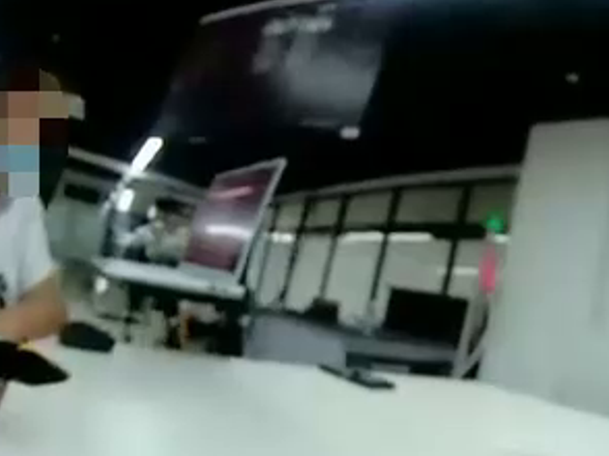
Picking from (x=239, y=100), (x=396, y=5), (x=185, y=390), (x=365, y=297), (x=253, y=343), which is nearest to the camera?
(x=185, y=390)

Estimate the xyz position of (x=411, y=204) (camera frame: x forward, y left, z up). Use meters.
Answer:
(4.651, -1.136, 0.262)

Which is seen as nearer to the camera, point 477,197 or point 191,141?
point 191,141

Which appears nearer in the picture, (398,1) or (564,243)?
(398,1)

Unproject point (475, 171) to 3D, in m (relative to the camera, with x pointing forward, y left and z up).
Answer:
(3.962, -1.587, 0.578)

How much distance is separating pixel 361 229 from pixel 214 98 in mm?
4218

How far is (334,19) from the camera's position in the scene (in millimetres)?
856

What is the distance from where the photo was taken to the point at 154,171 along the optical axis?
5.844m

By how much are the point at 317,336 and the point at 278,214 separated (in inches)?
151.34

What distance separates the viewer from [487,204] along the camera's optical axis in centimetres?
388.8

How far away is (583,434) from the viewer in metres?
0.623

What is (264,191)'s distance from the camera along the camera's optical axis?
2.737 ft

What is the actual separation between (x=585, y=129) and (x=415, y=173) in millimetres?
2081

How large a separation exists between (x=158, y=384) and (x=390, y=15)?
742mm

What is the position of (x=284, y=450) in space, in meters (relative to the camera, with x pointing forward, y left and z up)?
(0.382, 0.030, -0.205)

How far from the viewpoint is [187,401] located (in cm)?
49.0

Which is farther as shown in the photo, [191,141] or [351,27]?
[191,141]

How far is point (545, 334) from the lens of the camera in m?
2.434

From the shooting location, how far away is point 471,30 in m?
2.738

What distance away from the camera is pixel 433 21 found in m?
2.804

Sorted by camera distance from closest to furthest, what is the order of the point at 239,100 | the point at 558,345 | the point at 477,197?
the point at 239,100 → the point at 558,345 → the point at 477,197

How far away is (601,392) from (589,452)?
7.183 feet

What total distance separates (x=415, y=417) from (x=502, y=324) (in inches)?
95.43
